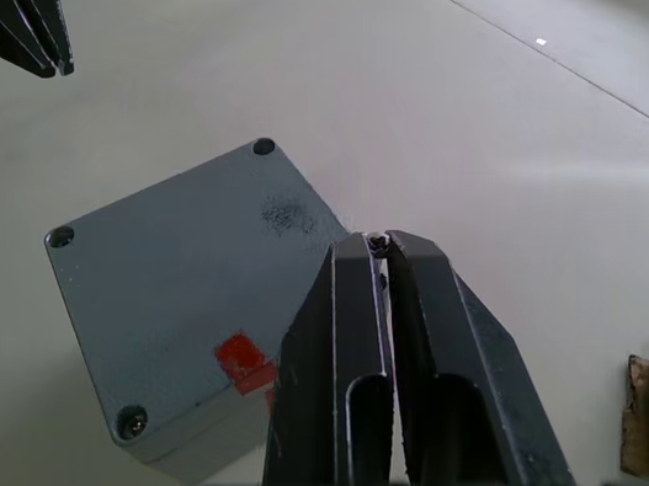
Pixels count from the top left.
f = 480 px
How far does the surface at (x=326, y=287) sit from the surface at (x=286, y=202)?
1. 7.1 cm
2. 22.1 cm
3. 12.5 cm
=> 1
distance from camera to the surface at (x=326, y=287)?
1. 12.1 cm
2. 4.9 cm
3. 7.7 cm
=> 3
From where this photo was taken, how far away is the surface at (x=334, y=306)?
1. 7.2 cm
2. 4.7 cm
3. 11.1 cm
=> 1
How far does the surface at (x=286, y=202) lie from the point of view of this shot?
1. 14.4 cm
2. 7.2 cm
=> 1
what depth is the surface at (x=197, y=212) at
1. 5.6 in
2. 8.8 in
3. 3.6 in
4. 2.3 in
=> 1
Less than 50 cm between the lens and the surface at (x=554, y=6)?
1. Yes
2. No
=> 1
